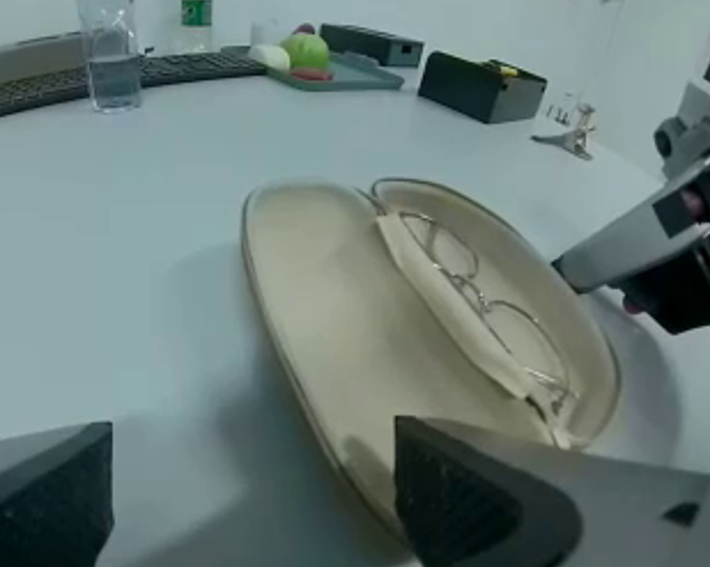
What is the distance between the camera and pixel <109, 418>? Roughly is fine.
roughly 11 centimetres

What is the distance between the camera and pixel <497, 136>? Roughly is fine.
roughly 49 centimetres

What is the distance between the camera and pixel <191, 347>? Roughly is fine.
roughly 14 centimetres

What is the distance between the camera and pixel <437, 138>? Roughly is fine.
roughly 42 centimetres

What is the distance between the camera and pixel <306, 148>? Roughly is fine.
roughly 32 centimetres

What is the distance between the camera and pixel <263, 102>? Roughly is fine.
roughly 40 centimetres

